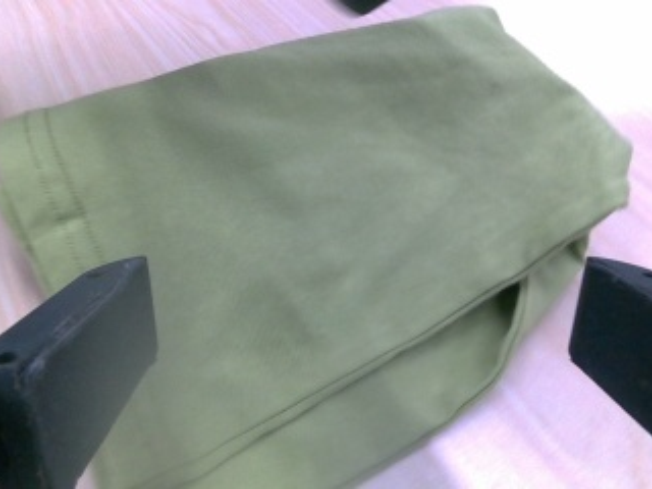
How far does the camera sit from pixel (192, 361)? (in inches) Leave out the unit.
6.2
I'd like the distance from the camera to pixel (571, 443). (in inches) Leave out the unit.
5.9
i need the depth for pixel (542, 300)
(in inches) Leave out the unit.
6.9
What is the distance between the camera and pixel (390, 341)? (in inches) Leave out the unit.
6.5
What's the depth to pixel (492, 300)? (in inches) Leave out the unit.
6.9
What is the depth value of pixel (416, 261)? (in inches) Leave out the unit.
7.3
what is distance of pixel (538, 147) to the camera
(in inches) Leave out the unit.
7.6
